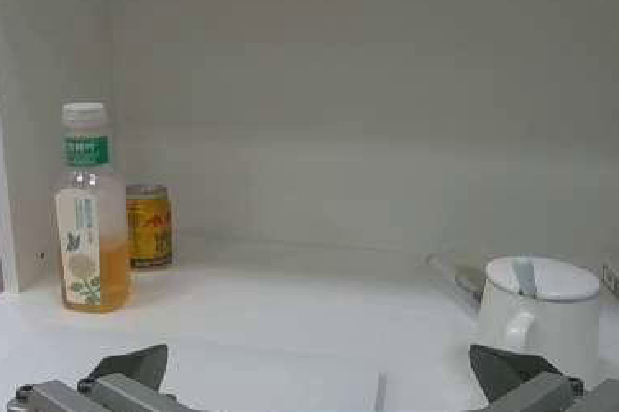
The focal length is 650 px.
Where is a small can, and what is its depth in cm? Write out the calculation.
Position in the image: (148, 227)
Edge pixels: (148, 185), (151, 267)
Apparent size = sqrt((151 - 148)^2 + (267 - 185)^2) = 82 px
True size ≈ 9.5 cm
Distance from the camera = focal length * true size / apparent size = 650 * 9.5 / 82 = 75.3 cm
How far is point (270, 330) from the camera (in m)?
0.612
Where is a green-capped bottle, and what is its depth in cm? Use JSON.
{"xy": [89, 209], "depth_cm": 61.2}
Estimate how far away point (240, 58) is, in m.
0.813
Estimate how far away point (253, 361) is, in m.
0.531
